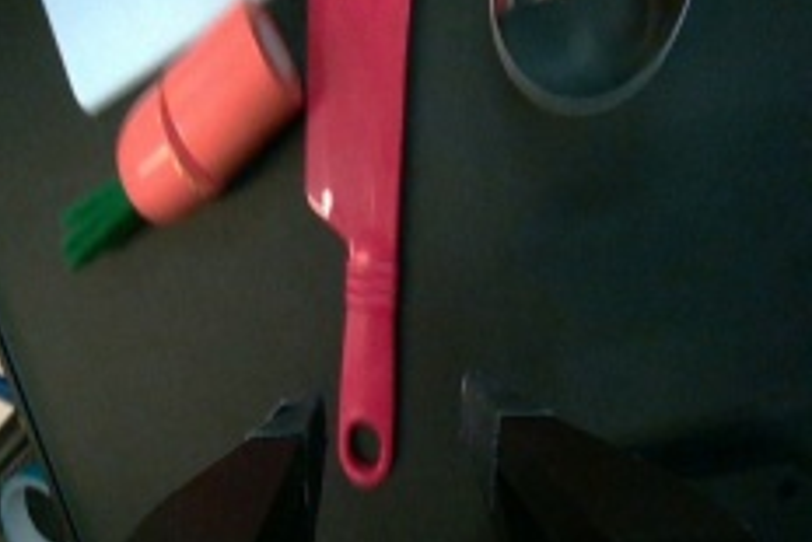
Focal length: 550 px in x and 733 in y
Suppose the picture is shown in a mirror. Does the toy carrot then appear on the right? Yes.
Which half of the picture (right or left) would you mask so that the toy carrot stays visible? Right.
